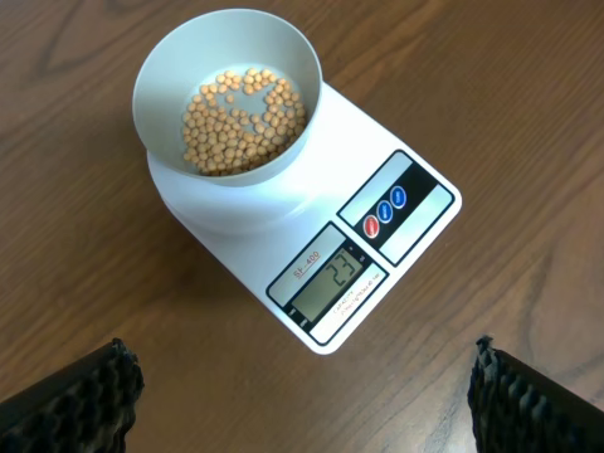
The 3D distance between the point at (120, 393) and the point at (83, 336) comes to 25 cm.
From the lens, the point at (566, 398) is about 7 cm away.
In camera coordinates, the point at (4, 344) has a depth of 31 cm.
In camera coordinates, the point at (83, 336) has a depth of 31 cm.
The estimated depth of the point at (120, 393) from the camera is 9 cm.
Comparing the point at (164, 404) and the point at (112, 55), the smaller distance from the camera belongs to the point at (164, 404).
The estimated depth of the point at (183, 213) from the camera is 28 cm.
